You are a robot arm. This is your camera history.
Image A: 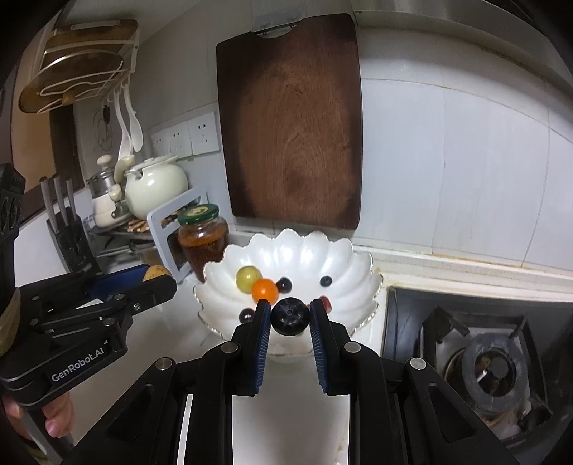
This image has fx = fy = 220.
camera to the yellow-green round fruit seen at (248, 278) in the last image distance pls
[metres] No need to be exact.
0.37 m.

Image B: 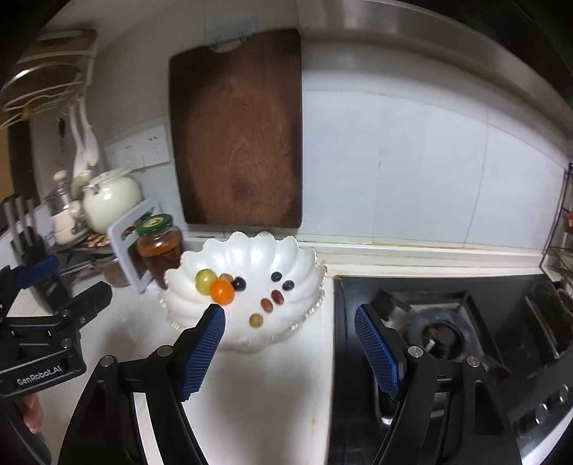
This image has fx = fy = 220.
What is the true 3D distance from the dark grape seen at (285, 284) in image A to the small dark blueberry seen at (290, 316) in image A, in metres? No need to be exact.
0.26 m.

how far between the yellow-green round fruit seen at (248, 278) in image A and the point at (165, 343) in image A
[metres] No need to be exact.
0.19 m.

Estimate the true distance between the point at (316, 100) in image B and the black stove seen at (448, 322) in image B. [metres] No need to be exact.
0.43 m.

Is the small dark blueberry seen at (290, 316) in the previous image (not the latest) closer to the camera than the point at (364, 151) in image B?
Yes.

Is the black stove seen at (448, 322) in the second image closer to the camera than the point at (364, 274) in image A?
Yes.

